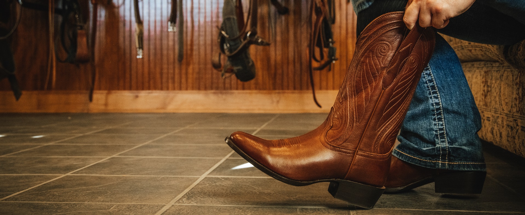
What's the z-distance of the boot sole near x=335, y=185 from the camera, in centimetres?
99.6 cm

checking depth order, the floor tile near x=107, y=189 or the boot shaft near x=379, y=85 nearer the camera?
the boot shaft

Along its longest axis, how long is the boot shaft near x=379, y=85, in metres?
0.269 m

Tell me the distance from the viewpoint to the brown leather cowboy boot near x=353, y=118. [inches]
38.1 in

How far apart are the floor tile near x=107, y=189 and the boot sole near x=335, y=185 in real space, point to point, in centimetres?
50.4 cm

